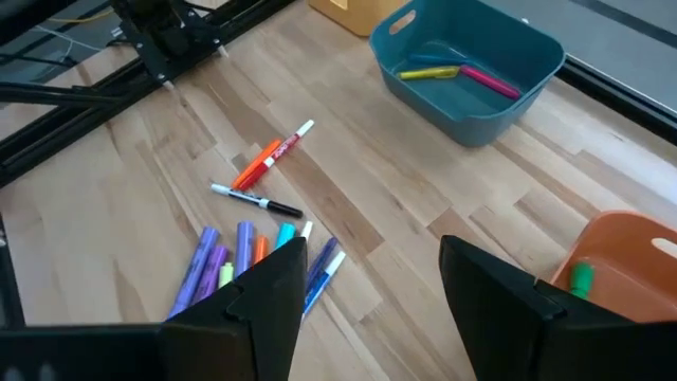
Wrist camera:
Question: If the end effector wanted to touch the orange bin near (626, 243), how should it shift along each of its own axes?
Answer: right 24.8 cm, down 9.9 cm and forward 18.0 cm

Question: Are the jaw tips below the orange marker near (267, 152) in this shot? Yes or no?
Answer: yes

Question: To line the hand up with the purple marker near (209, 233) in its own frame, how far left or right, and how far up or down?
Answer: left 17.7 cm and down 14.0 cm

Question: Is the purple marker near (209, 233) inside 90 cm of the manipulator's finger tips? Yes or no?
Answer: yes

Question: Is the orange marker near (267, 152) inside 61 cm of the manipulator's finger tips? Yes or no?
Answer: yes

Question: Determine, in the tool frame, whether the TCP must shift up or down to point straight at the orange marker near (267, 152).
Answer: down

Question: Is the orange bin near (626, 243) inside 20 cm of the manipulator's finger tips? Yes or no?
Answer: no

